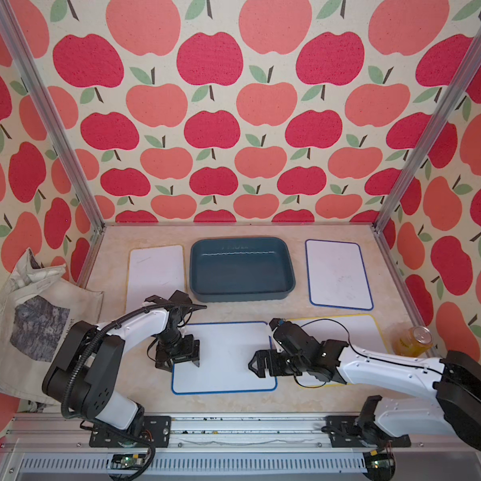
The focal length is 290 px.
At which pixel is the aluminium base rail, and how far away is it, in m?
(25, 453), 0.729 m
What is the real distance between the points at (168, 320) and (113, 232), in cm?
68.6
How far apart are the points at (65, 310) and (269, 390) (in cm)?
65.7
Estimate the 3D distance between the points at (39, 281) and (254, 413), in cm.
67.2
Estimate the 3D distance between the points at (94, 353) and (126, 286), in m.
0.551
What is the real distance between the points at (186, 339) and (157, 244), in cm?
47.6
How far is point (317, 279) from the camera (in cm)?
105.3
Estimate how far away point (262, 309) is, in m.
0.985
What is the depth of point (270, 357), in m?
0.745
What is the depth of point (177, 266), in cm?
109.2
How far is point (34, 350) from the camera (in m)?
0.797
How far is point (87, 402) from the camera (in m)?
0.438
